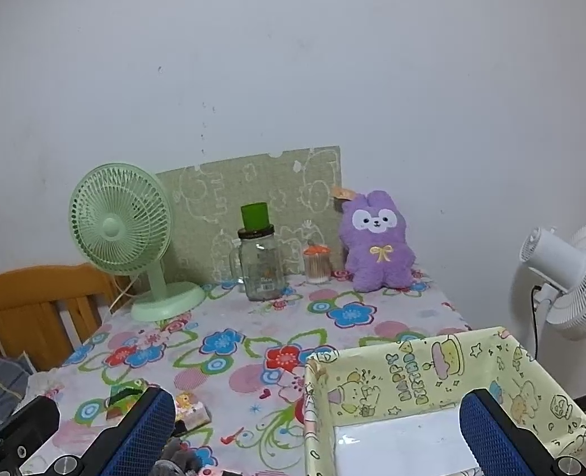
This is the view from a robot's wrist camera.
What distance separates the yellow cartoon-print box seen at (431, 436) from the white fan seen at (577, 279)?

22.6 inches

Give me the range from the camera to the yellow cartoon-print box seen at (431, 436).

10.4 inches

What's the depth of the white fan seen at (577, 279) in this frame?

21.8 inches

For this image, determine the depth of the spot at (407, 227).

29.9 inches

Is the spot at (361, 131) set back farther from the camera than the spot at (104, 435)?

Yes

